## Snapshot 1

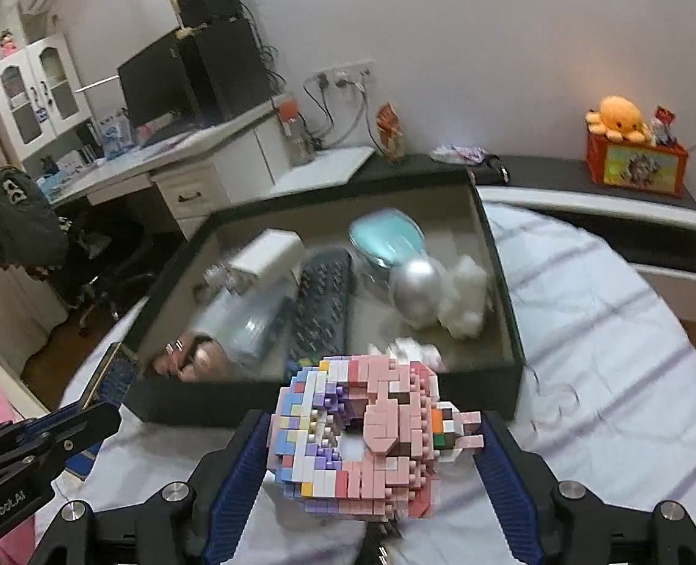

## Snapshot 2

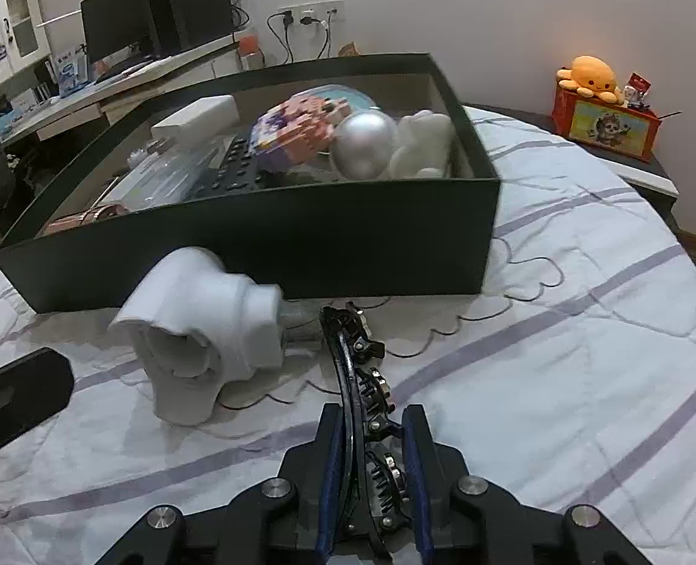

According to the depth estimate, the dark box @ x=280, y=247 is 144 millimeters from the camera.
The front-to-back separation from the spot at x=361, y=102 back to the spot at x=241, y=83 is 57 millimeters.
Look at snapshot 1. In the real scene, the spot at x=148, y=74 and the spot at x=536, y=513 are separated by 1892 millimeters, point to point.
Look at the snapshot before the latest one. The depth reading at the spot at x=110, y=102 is 1754 millimeters.
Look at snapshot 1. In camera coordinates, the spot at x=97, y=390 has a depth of 165 millimeters.
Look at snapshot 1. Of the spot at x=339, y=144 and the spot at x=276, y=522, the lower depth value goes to the spot at x=276, y=522.
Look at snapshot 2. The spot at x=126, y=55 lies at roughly 1309 millimeters from the camera.
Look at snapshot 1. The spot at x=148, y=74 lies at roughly 1346 millimeters from the camera.
